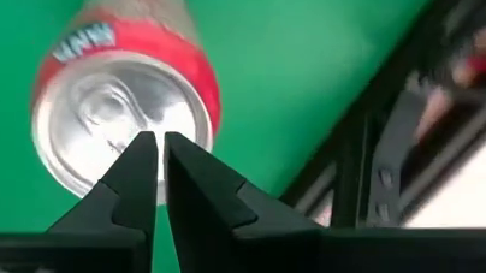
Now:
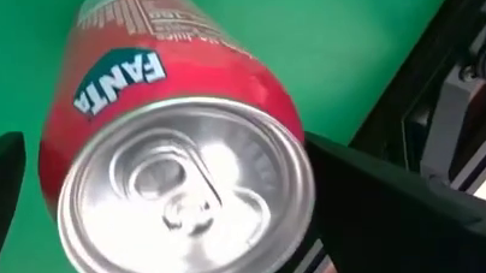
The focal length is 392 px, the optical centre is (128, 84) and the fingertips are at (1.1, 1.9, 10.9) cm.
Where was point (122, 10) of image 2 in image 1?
out of view
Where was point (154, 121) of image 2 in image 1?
[107, 71]
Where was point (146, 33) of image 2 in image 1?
[113, 15]
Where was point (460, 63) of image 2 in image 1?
[419, 69]
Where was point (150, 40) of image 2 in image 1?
[113, 20]
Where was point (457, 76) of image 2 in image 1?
[417, 80]
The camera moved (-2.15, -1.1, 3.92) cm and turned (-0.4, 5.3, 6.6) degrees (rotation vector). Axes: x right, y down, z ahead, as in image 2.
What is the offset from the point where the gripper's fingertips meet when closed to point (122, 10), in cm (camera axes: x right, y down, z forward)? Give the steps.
In image 1: out of view, so can't triangulate
Estimated depth ≈ 12.2 cm
Right of the camera = (x - centre x) · depth / focal length = (122 - 128) · 12.2 / 392 = -0.2 cm
Down from the camera = (y - centre y) · depth / focal length = (10 - 84) · 12.2 / 392 = -2.3 cm
Offset = (right, down, depth) - fingertips = (-0.2, -2.3, 12.2) - (1.1, 1.9, 10.9) = (-1.3, -4.2, 1.3) cm
Between the fingers? no
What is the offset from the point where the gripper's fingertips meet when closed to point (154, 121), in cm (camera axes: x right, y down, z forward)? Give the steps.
In image 1: (107, 71)
Lens distortion: small
Corrected for the turn = (107, 71) rotated by (0.4, -5.3, -6.6) degrees = (69, 73)
Shift in x = 69 - 154 = -85 px
Pixels from centre = 69 - 128 = -59 px
Depth = (focal length · move right - pixels from centre · move ahead) / shift = (392 · (-2.15) - (-59) · 3.92) / (-85) = (-842.8 - (-231.28)) / (-85) = -611.52 / (-85) = 7.2 cm
Right of the camera = (x - centre x) · depth / focal length = (154 - 128) · 7.2 / 392 = 0.5 cm
Down from the camera = (y - centre y) · depth / focal length = (121 - 84) · 7.2 / 392 = 0.7 cm
Offset = (right, down, depth) - fingertips = (0.5, 0.7, 7.2) - (1.1, 1.9, 10.9) = (-0.6, -1.2, -3.7) cm
Between the fingers? no
